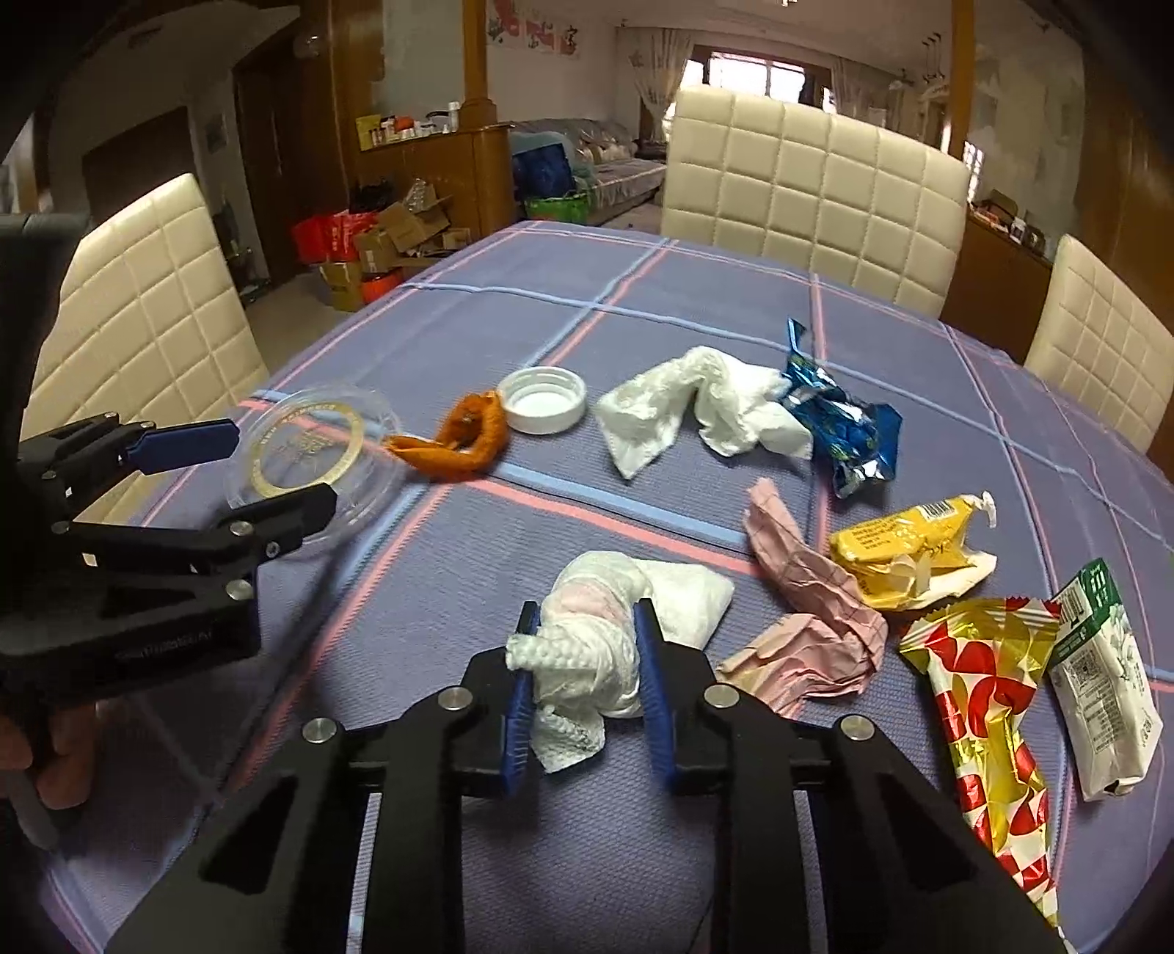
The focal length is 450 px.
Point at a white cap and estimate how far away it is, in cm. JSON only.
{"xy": [544, 401], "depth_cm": 20.0}
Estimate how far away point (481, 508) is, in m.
0.168
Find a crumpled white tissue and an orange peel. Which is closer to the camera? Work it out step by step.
Crumpled white tissue: at (624, 623), depth ≈ 11.0 cm
Orange peel: at (464, 439), depth ≈ 18.8 cm
Depths: 11.0 < 18.8
Closer: crumpled white tissue
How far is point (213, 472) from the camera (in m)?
0.182
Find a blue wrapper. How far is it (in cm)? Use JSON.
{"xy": [843, 433], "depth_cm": 17.0}
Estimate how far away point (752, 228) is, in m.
0.462
